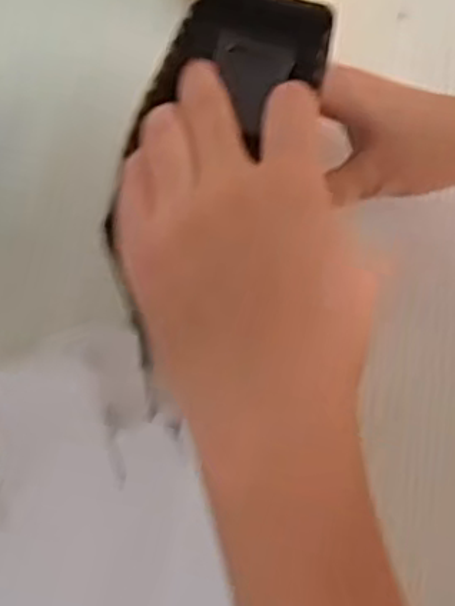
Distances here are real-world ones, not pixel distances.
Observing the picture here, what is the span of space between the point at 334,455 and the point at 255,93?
0.15 metres

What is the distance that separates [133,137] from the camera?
308 mm

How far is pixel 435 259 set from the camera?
0.49 metres

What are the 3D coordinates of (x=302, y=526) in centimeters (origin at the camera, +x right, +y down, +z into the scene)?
(2.1, 6.1, 25.0)

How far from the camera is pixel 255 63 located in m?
0.33

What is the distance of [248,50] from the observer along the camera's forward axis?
0.33 meters

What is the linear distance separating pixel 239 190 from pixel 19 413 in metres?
0.19

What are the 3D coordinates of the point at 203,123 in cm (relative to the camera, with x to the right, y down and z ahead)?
(-0.8, -6.0, 28.7)

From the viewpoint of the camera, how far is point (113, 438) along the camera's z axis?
415mm

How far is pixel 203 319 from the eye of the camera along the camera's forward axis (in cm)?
26.8

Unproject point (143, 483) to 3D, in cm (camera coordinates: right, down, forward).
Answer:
(-3.8, 8.1, 40.8)

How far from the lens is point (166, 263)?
0.889 ft

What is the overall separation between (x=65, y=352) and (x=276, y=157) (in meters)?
0.19

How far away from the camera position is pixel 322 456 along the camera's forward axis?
25.8 cm

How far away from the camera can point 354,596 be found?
9.47 inches

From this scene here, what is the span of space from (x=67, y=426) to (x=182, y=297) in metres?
0.17
